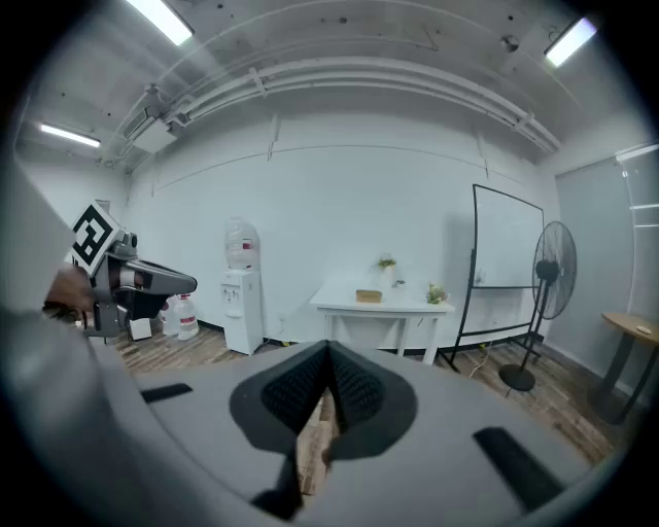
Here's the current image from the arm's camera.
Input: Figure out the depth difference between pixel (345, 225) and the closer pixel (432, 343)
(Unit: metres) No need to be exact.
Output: About 0.6m.
